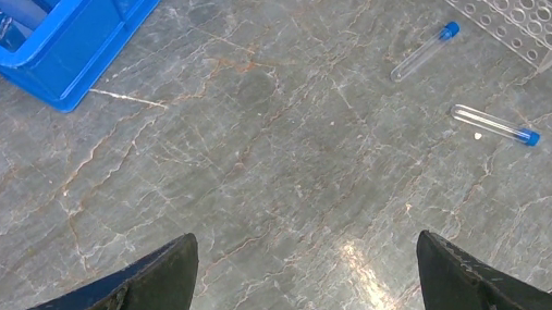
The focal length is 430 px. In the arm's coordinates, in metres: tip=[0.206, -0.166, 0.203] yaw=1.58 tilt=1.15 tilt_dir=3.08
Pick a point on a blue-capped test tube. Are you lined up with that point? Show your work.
Blue-capped test tube: at (464, 113)
Going straight down, the gripper lands at: (273, 279)
Offset right in the picture ≈ 0.171 m
Offset up in the picture ≈ 0.150 m
Picture right, in the arm's axes = (cos(yaw), sin(yaw)) = (cos(1.58), sin(1.58)) = (-0.009, 1.000)
Picture up, in the arm's axes = (-sin(yaw), cos(yaw)) = (-1.000, -0.009)
Move = offset right × picture right + offset up × picture up = 0.171 × (-0.009, 1.000) + 0.150 × (-1.000, -0.009) = (-0.152, 0.170) m
Goal = tip + move = (0.206, -0.166) + (-0.152, 0.170) = (0.054, 0.004) m
Length of the move = √((-0.152)² + 0.170²) = 0.228 m
Lined up (within 0.02 m)? 0.228 ≥ 0.02, so no
